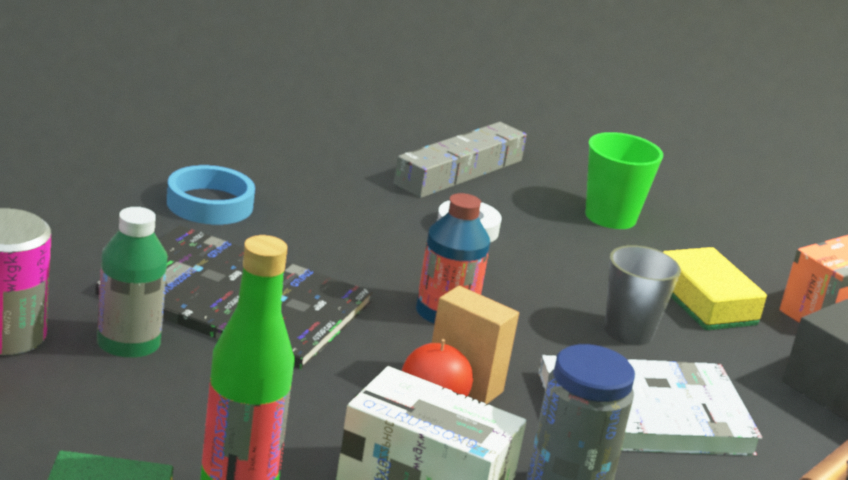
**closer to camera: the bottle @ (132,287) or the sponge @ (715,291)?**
the bottle

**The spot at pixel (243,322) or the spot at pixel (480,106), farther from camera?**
the spot at pixel (480,106)

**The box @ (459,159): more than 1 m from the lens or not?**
yes

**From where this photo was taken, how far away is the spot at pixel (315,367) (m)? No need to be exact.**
~1.4 m

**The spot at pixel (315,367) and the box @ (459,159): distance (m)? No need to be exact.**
~0.4 m

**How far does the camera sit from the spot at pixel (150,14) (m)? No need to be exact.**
~2.2 m

